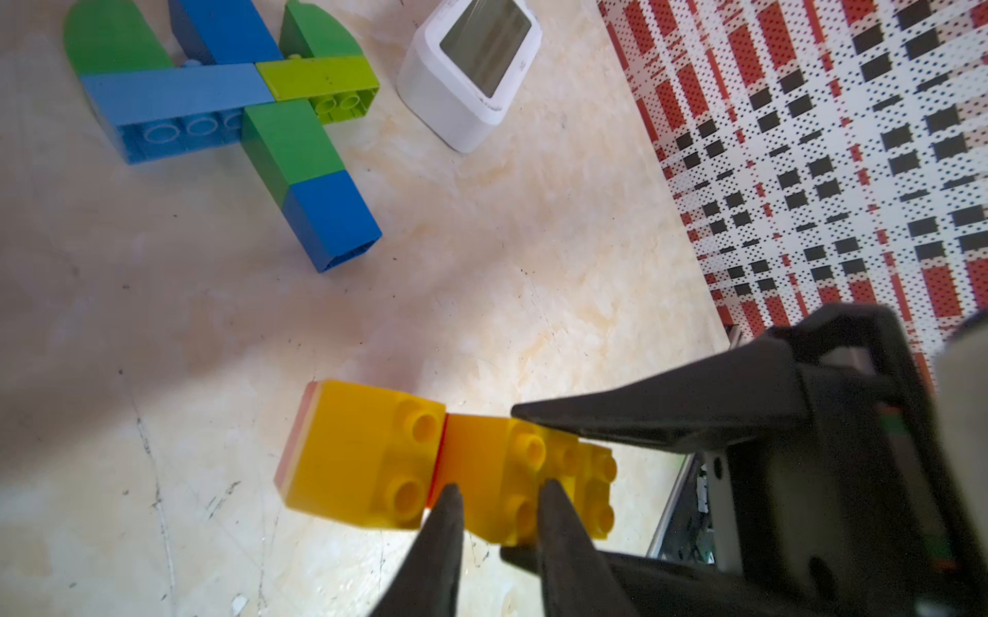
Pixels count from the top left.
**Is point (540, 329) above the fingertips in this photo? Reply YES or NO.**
YES

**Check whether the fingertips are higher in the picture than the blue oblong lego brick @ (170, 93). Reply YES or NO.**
NO

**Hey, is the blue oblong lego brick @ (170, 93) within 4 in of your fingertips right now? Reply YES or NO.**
NO

